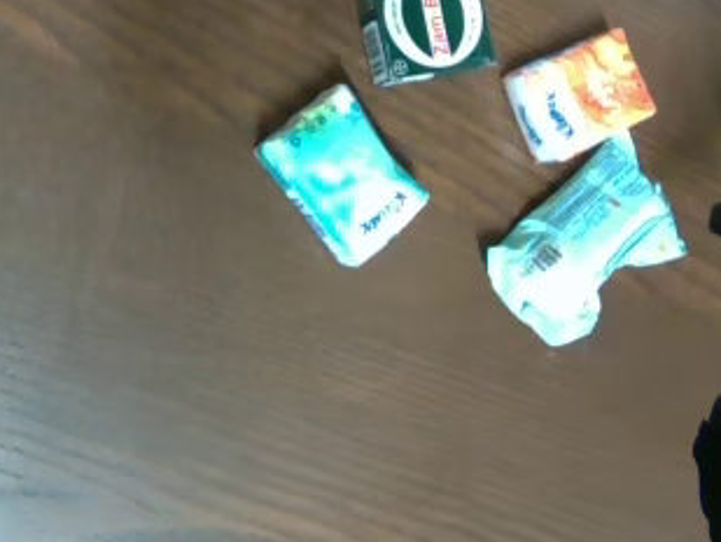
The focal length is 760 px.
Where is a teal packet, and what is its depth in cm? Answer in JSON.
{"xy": [334, 169], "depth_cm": 36.0}
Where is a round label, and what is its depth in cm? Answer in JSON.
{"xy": [432, 3], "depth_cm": 39.2}
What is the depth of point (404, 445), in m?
0.394
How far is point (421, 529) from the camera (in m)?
0.393
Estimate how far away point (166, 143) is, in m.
0.368
